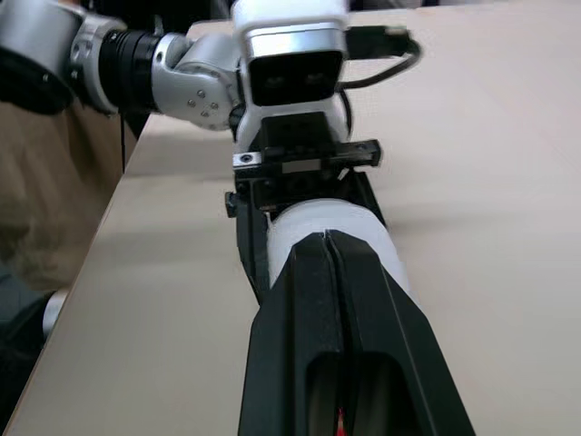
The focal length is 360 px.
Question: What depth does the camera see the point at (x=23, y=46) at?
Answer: About 24.4 centimetres from the camera.

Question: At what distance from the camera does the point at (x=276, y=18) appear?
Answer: Looks like 13.3 centimetres.

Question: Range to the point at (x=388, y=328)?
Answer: I'd say 6.1 centimetres.

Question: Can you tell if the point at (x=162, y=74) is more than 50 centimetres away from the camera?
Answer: No.

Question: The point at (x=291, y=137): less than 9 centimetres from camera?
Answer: No.

